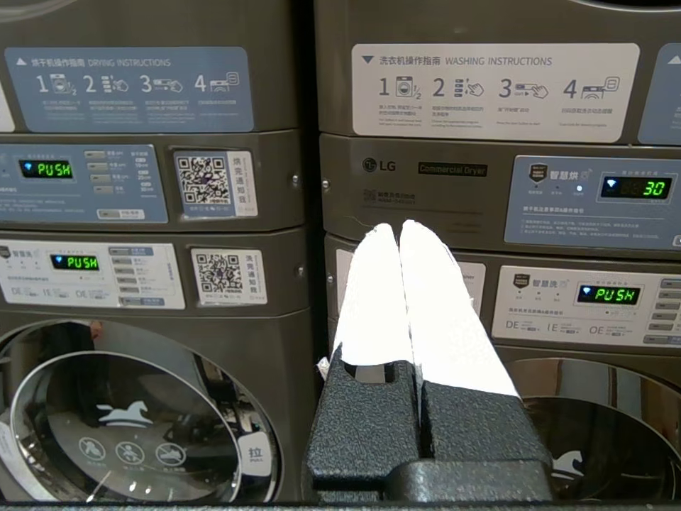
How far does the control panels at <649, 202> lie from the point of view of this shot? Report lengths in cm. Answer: Around 49.3cm.
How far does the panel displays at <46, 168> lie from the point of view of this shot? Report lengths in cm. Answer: Around 61.0cm.
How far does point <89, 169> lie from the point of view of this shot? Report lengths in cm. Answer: Around 60.3cm.
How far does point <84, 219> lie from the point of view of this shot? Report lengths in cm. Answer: Around 63.5cm.
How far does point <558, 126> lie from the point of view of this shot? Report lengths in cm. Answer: Around 47.5cm.
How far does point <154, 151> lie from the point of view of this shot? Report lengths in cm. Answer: Around 58.6cm.
